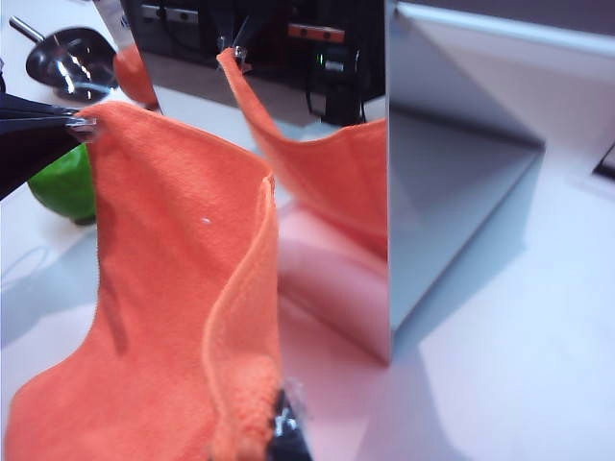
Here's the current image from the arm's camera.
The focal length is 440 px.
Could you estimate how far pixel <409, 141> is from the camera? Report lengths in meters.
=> Maybe 0.398 meters.
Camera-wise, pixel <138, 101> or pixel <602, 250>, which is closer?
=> Pixel <602, 250> is closest.
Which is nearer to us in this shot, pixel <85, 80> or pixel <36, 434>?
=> Pixel <36, 434> sits closer.
